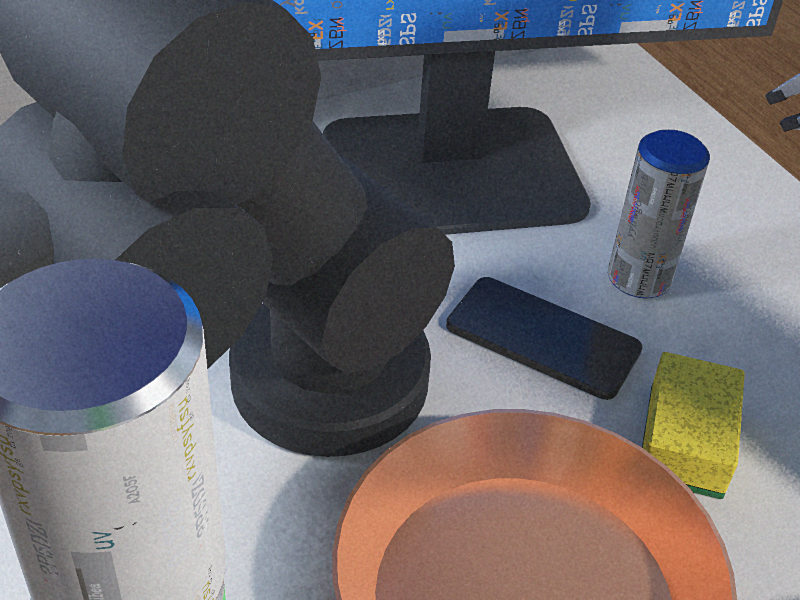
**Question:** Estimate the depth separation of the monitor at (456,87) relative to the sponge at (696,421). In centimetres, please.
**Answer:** About 19.4 centimeters.

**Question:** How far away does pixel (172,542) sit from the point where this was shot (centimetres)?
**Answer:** I'd estimate 33.0 centimeters.

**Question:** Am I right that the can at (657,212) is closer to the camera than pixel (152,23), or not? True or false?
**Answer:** false

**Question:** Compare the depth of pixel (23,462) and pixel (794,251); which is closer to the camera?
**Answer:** pixel (23,462)

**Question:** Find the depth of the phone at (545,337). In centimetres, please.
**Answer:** Maybe 84.7 centimeters.

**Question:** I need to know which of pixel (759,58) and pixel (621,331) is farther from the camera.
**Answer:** pixel (759,58)

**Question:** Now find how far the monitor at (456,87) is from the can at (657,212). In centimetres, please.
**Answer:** About 21.9 centimeters apart.

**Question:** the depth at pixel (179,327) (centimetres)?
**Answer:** 30.4 centimeters from the camera.

